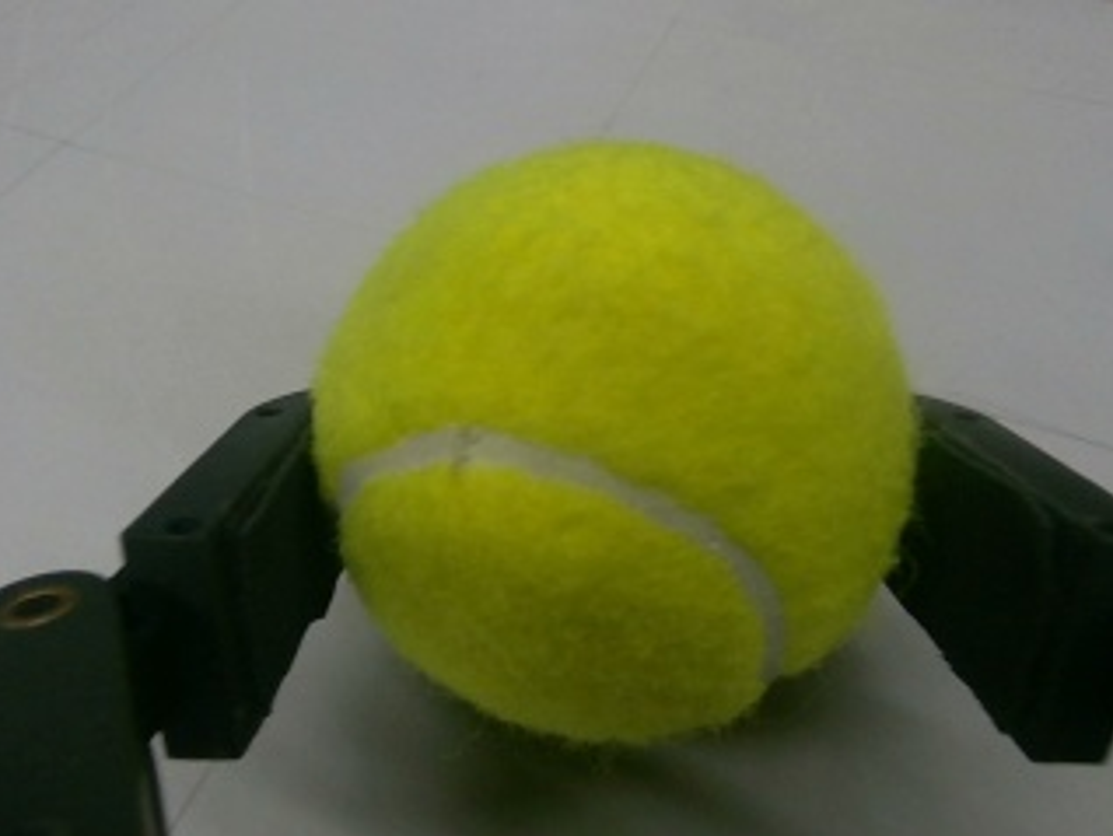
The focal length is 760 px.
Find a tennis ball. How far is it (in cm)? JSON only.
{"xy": [614, 428], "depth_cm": 5.6}
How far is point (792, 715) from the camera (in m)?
0.107
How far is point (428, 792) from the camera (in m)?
0.102
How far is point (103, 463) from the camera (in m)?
0.132
